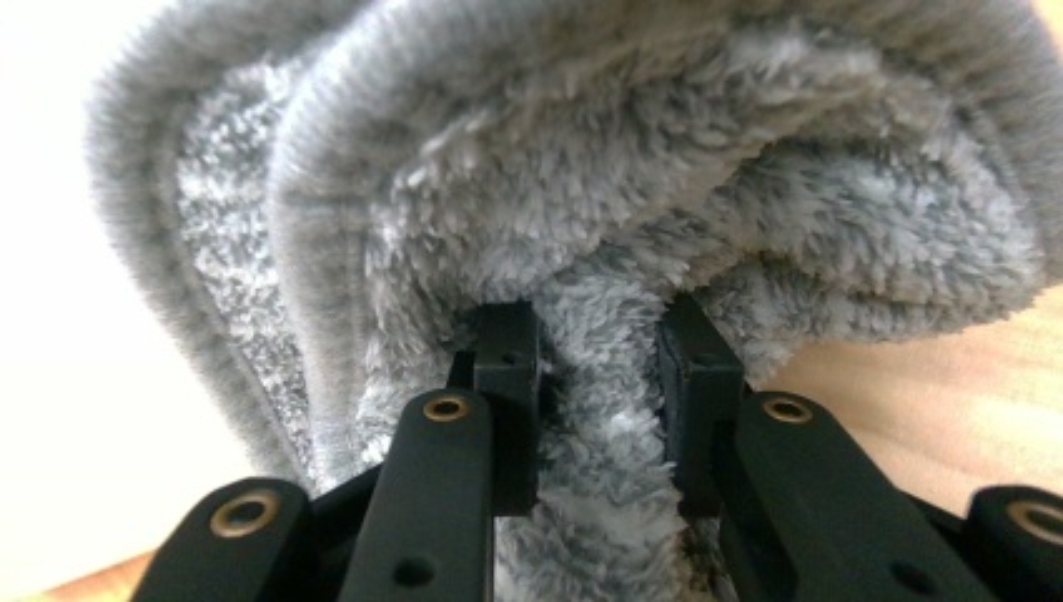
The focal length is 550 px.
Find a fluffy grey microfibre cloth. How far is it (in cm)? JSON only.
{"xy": [382, 164], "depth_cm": 7.5}
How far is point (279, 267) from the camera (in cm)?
8.7
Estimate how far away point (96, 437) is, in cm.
20.7
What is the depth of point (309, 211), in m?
0.08
